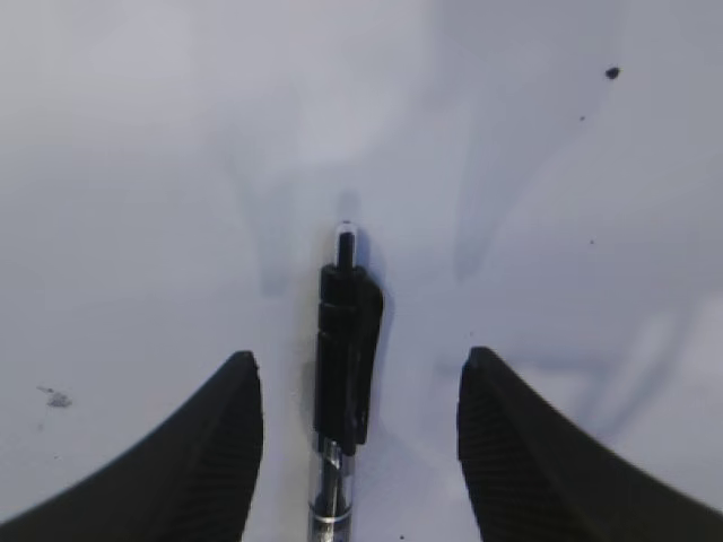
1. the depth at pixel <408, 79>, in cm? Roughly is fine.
Close to 13 centimetres.
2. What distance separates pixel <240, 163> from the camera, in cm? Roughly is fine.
Depth: 13 centimetres.
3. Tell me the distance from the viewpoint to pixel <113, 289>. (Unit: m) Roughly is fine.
0.14 metres, roughly.
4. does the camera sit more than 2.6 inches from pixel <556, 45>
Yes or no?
Yes.
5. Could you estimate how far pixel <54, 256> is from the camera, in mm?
Close to 135 millimetres.
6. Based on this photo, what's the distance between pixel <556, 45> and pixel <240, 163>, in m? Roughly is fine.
~0.08 metres
